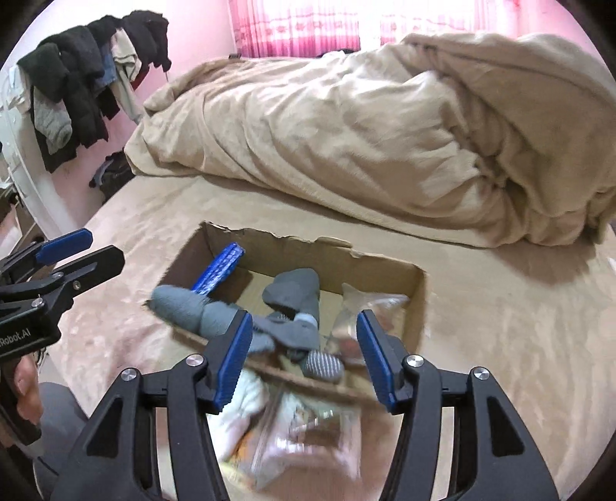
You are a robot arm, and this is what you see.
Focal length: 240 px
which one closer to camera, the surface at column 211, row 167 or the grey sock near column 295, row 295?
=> the grey sock near column 295, row 295
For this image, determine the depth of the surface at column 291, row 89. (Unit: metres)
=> 0.364 metres
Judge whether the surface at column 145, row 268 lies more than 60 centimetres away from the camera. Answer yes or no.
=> no
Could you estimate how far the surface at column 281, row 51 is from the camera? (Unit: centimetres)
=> 190.0 centimetres
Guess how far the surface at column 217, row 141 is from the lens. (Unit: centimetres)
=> 38.8 centimetres
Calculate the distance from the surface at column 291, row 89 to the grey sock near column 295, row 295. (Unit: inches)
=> 14.5 inches
